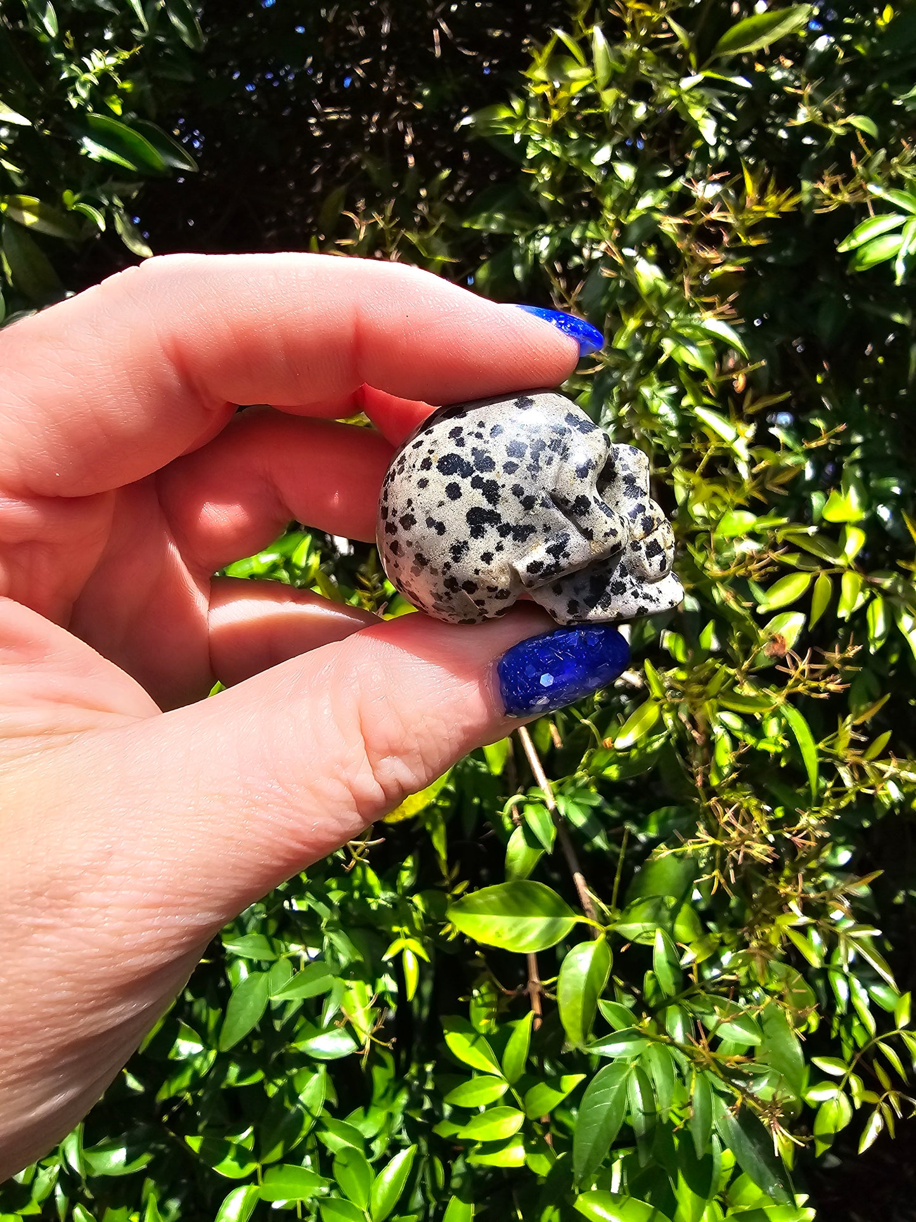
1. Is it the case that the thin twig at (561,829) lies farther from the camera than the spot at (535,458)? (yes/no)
yes
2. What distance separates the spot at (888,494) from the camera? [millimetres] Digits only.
230
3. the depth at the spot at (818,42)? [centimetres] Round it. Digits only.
22
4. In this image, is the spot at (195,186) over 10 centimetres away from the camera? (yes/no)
yes
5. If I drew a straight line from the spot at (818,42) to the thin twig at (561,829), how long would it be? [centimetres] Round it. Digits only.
17
